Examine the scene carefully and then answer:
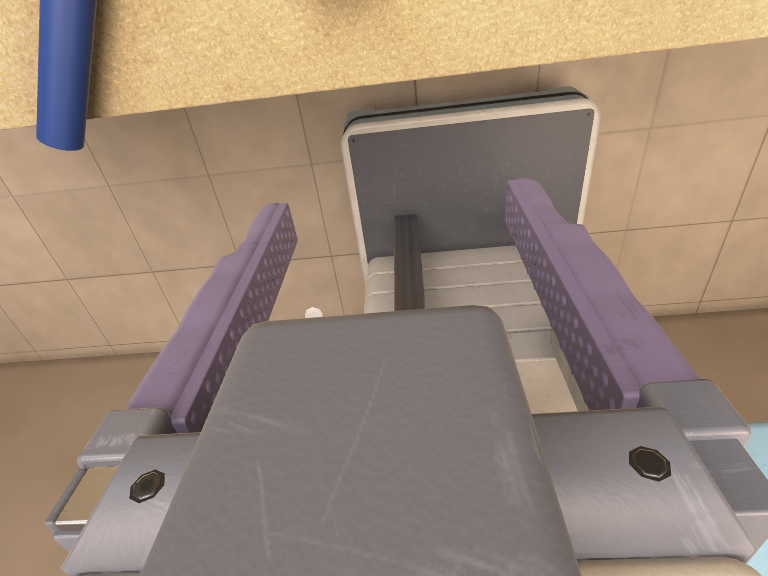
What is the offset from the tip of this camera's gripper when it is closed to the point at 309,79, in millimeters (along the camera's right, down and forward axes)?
(-72, -157, 223)

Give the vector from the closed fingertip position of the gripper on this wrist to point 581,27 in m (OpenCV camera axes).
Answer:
(0.159, -0.188, 0.195)

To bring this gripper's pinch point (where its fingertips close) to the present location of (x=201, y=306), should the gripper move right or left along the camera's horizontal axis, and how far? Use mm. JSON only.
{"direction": "left", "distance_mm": 53}

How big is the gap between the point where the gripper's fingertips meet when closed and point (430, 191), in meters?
0.871

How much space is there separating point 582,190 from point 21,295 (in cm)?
179.5

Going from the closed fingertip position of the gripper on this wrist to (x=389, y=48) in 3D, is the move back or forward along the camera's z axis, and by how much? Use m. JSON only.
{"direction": "forward", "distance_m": 0.207}

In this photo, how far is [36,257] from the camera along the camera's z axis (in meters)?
1.403

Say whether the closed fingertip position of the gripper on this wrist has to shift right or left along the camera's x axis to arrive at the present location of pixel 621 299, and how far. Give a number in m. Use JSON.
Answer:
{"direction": "right", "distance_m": 0.048}

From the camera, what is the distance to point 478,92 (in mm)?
1087

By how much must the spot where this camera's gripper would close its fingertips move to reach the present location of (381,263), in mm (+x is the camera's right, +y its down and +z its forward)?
(-11, -32, 919)

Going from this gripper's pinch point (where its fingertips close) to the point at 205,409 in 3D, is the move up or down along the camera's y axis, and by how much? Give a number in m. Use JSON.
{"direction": "down", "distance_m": 0.055}

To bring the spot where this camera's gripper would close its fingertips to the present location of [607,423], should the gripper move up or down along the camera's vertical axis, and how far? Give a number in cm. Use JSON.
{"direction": "down", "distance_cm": 4.8}

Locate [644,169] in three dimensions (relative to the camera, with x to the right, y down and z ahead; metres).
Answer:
(0.716, -0.326, 1.193)

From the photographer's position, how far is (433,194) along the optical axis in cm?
101.3

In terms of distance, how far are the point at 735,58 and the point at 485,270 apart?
2.574 ft

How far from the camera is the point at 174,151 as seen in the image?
3.906 feet

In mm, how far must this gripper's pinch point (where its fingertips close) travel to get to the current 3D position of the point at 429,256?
928

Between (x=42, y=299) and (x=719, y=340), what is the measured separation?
7.384 feet

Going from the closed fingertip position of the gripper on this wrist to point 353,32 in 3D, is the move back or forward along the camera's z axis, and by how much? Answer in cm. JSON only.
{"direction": "forward", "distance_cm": 20.1}

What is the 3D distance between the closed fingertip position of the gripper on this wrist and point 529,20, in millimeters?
296
